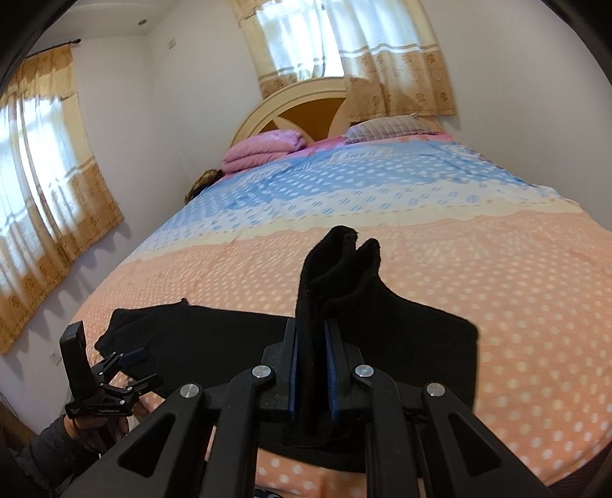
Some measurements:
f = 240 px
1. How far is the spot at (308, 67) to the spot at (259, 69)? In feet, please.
It's about 1.4 feet.
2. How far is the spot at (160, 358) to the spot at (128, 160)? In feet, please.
It's about 6.8 feet.
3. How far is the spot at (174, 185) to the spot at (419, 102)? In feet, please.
It's about 7.7 feet.
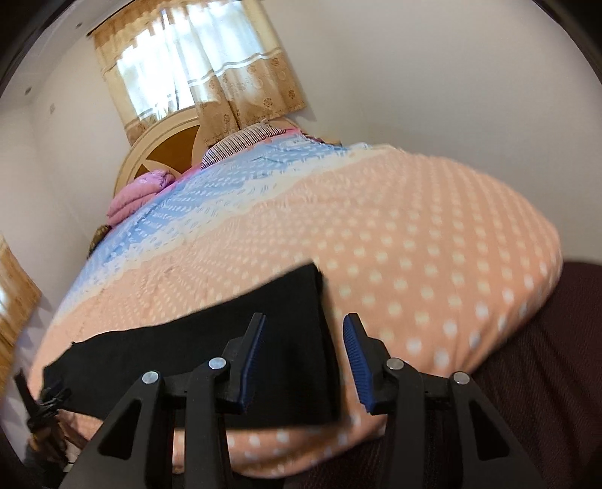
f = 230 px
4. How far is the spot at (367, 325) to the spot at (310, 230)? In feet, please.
It's about 0.5 feet.
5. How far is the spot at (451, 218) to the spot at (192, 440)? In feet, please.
It's about 0.8 feet.
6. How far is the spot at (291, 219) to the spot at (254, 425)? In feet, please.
It's about 0.8 feet.
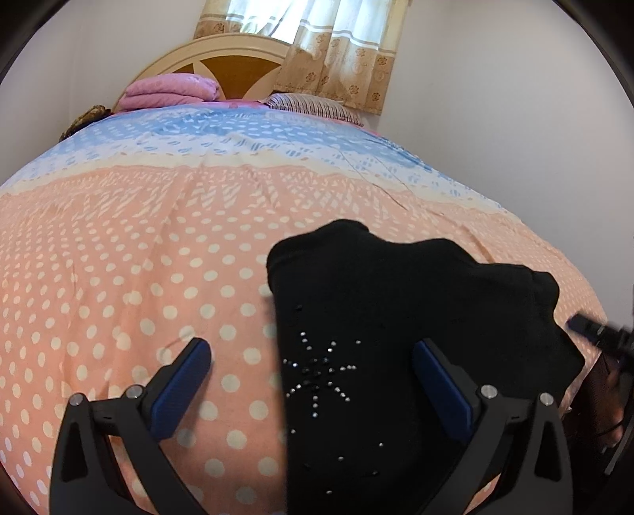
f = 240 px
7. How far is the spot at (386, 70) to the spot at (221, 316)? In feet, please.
It's about 7.0 feet.
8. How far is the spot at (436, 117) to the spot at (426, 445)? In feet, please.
It's about 7.4 feet.
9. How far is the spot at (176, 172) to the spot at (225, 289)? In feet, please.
It's about 0.8 feet.
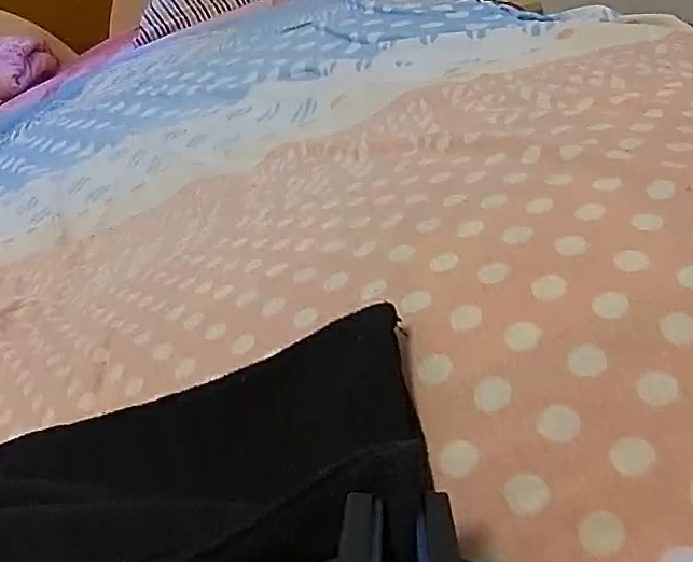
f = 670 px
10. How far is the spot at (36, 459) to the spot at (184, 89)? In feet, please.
It's about 2.3 feet.
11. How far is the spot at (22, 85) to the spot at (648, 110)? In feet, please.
It's about 5.4 feet.
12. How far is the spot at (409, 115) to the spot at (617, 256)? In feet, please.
It's about 0.9 feet.
